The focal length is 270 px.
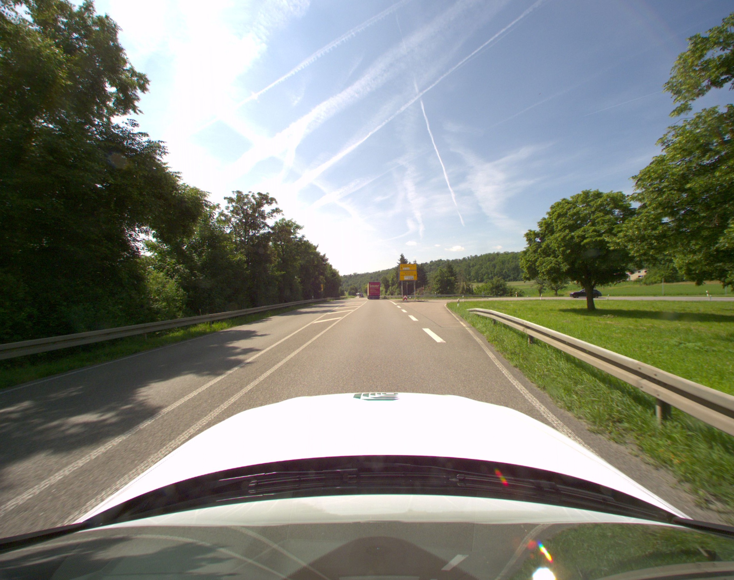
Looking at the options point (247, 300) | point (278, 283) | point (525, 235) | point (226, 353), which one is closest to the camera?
point (226, 353)

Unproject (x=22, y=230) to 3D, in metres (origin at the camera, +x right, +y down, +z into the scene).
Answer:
(-9.61, -1.58, 7.55)

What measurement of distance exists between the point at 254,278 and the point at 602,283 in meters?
29.9

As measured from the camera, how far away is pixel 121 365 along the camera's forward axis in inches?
253

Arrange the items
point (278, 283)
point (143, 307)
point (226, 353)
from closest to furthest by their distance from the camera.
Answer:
point (226, 353), point (143, 307), point (278, 283)

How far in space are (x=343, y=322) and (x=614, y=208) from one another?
75.5 feet

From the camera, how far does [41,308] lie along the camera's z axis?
8.68 metres

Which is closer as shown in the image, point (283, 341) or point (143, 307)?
point (283, 341)

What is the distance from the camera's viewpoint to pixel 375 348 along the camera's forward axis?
7122 mm

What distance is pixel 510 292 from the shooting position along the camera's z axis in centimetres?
6873

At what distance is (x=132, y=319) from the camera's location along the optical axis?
11.3m

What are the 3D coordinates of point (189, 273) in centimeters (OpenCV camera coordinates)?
(-1072, -83, 1612)

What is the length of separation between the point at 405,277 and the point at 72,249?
1471 inches

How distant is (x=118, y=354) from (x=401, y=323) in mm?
9815

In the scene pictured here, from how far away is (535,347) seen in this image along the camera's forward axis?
5710 mm

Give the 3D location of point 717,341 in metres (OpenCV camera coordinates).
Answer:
(12.00, 1.81, 9.55)

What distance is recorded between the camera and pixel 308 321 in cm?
1478

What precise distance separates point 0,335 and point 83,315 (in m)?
2.81

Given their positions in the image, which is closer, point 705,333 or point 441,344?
point 441,344

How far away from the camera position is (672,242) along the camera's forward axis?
43.1ft

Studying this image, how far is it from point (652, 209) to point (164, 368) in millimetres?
16927

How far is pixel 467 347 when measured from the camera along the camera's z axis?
7136 millimetres

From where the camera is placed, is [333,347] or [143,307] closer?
[333,347]
